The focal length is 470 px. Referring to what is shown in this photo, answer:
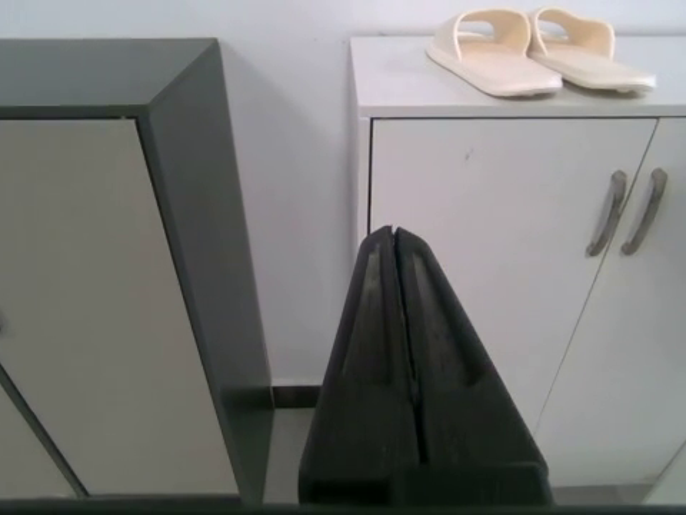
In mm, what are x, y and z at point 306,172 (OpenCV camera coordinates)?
(-54, -126, 700)

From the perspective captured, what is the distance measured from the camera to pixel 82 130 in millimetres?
397

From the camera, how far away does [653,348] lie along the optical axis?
1.813 ft

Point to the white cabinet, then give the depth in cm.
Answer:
(500, 243), 46.0 cm

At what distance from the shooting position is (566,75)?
1.361ft

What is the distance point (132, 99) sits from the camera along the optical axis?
40.4cm

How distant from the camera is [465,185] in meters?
0.424

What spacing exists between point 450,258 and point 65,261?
0.386m

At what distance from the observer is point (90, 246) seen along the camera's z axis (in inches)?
18.14

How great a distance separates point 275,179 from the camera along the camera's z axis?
708 mm

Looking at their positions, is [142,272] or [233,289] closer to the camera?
[142,272]

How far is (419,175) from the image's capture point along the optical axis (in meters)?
0.420

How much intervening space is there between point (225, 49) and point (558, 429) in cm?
68.9

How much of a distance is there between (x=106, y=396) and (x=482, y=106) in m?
0.548

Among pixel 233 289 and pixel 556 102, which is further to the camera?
pixel 233 289

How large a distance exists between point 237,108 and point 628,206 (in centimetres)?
49.4

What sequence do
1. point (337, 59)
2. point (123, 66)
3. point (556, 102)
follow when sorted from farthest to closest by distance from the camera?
point (337, 59) > point (123, 66) > point (556, 102)

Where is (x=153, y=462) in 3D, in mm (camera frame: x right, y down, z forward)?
(-274, 298, 676)
